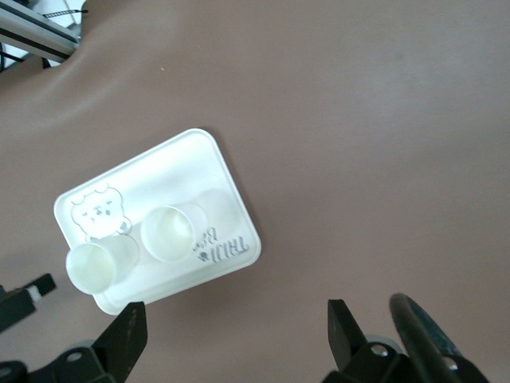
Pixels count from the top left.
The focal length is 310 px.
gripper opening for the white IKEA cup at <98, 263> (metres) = 0.069
